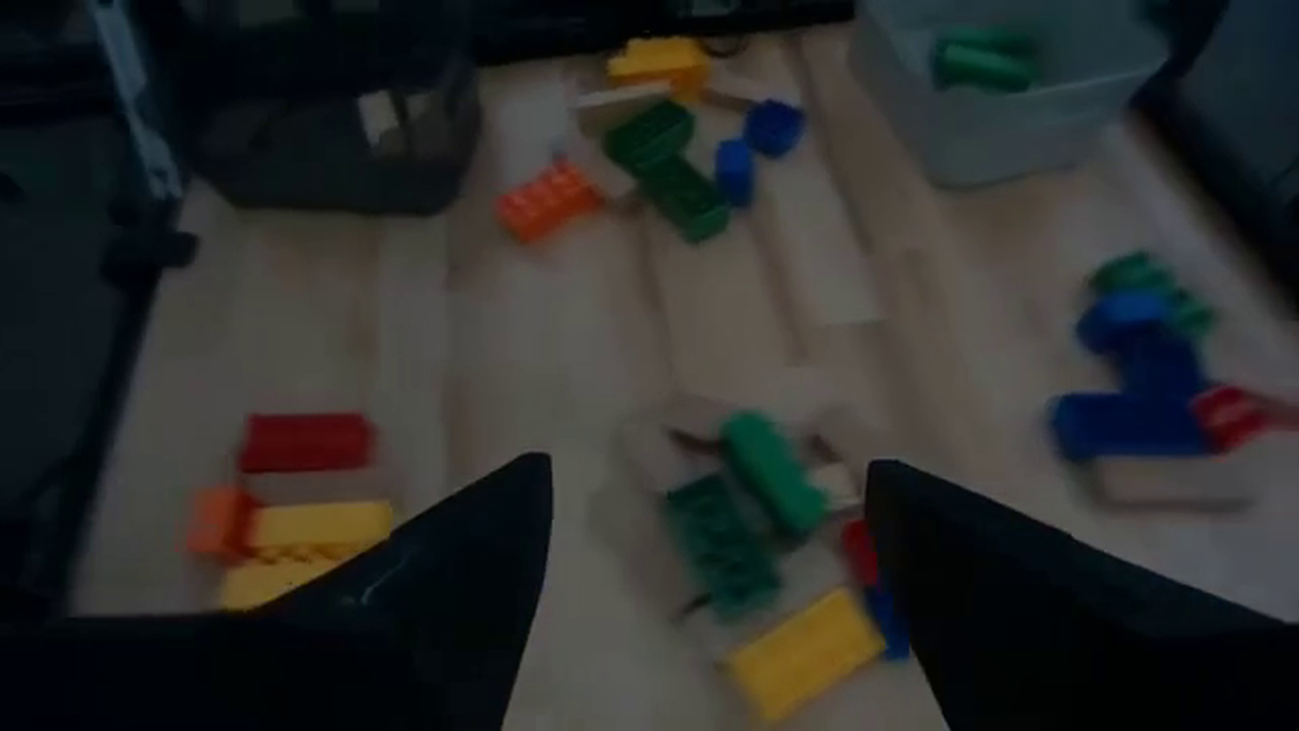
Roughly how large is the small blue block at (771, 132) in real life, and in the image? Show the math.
Physical span ≈ 4.1 cm
Edge pixels: (763, 153), (783, 102)
Span in the image = √((783 − 763)² + (153 − 102)²) = 55 px
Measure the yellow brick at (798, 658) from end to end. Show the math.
Physical span ≈ 6.4 cm
Edge pixels: (747, 693), (863, 615)
Span in the image = √((863 − 747)² + (693 − 615)²) = 140 px
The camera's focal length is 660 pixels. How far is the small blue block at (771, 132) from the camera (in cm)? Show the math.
Depth = focal length × physical span ÷ span in the image = 660 × 4.1 ÷ 55 = 49.2 cm
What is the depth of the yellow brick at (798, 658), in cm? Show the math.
Depth = focal length × physical span ÷ span in the image = 660 × 6.4 ÷ 140 = 30.2 cm
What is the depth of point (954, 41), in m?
0.500
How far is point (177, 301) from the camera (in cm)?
43.7
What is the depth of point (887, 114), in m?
0.502
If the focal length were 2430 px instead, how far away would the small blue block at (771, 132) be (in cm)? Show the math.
Depth = focal length × physical span ÷ span in the image = 2430 × 4.1 ÷ 55 = 181.1 cm
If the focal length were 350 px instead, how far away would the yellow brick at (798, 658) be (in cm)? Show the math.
Depth = focal length × physical span ÷ span in the image = 350 × 6.4 ÷ 140 = 16.0 cm
